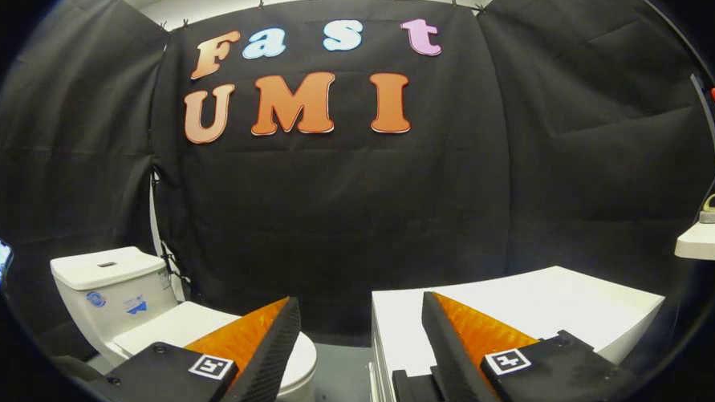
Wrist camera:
Compute the depth of the surface at (372, 111) in camera coordinates. [cm] Digits only. 114.1
Depth of the surface at (331, 287) from the viewer? [cm] Digits only. 124.5
depth from camera for the surface at (471, 201)
[cm] Digits only. 115.8
Depth to the surface at (562, 188), please. [cm] Digits only. 90.5
Give the depth of the surface at (351, 371) relative to the camera. [cm] Digits only. 99.4
Work out how far the surface at (291, 209) is from the camera's viewpoint. [cm] Digits only. 118.9
So how far away from us is the surface at (359, 104) in this picture? [cm] Digits only. 113.7
